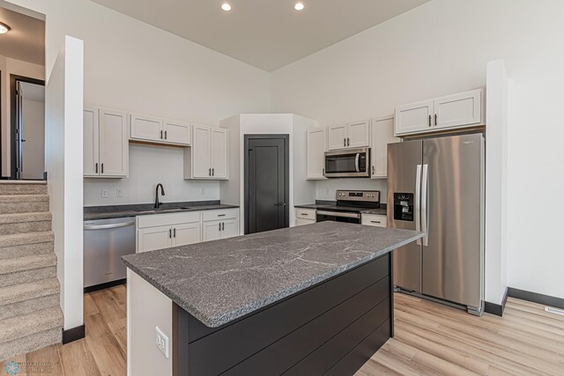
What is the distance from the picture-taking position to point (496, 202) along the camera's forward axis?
267 centimetres

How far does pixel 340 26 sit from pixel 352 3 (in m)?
0.56

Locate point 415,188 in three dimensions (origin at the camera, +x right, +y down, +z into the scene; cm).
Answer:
(147, 1, 307)

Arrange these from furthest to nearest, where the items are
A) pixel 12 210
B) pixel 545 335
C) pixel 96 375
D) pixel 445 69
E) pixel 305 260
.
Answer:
pixel 445 69
pixel 12 210
pixel 545 335
pixel 96 375
pixel 305 260

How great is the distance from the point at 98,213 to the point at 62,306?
1451mm

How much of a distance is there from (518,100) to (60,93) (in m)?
4.52

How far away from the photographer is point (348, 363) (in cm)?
181

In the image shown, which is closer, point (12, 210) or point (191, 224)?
point (12, 210)

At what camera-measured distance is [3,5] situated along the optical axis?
3.14 meters

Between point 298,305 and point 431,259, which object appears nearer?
point 298,305

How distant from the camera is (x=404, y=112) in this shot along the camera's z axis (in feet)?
11.2

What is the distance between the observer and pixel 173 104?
4.49m

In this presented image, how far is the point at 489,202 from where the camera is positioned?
2.71 m

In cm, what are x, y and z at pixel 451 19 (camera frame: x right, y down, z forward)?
(212, -210, 347)

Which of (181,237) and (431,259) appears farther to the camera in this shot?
(181,237)

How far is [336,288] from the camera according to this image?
169 cm

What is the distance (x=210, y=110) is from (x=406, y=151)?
3.39 meters

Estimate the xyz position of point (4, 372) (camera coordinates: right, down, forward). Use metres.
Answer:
(-1.85, 1.23, 1.86)

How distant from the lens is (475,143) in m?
2.68

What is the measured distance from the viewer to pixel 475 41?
3297 mm

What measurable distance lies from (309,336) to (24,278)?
2.58m

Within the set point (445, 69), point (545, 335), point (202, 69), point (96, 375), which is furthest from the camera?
point (202, 69)

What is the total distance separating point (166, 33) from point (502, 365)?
5.56 m
